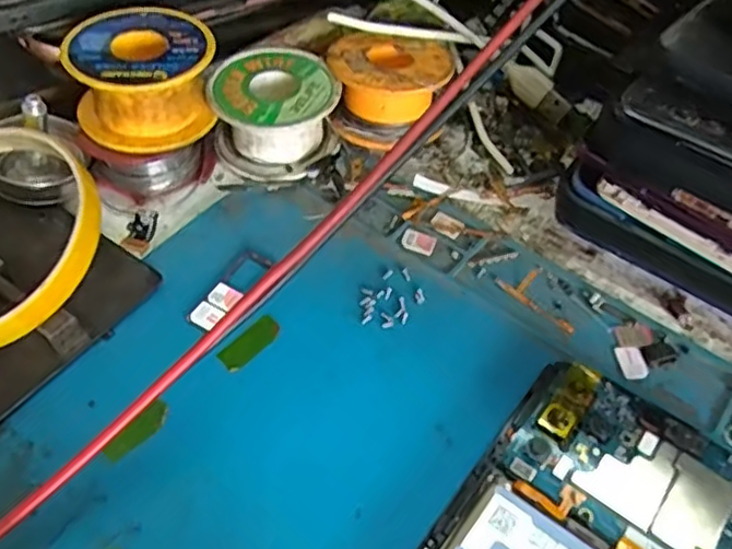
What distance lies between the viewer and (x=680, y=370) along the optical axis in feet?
0.808

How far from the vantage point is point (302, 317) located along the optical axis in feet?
0.824

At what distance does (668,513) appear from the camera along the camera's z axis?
0.207m

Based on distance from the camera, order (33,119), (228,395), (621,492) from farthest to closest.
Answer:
(33,119), (228,395), (621,492)

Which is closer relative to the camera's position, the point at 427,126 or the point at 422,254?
the point at 427,126

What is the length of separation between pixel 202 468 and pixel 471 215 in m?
0.145

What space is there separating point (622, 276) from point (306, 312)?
0.123 metres

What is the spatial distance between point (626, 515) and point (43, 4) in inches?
11.07

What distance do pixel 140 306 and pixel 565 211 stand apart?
0.161 metres

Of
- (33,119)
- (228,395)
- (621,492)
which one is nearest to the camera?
(621,492)

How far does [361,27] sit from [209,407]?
17.7 cm

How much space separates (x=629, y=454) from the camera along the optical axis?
219 millimetres

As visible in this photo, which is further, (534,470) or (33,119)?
(33,119)

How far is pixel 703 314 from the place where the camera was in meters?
0.264

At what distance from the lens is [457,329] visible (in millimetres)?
253

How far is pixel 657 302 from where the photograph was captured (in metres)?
0.267

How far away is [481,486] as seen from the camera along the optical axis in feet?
0.692

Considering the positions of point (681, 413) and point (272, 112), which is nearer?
point (681, 413)

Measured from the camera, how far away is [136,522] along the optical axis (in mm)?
205

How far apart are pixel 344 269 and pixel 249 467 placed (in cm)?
8.2

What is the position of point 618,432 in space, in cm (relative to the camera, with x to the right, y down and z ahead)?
(7.9, 5.0, 22.4)

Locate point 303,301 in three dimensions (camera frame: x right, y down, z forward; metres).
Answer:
(-0.022, 0.010, 0.255)

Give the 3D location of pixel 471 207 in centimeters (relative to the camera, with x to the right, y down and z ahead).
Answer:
(4.3, -2.8, 29.4)
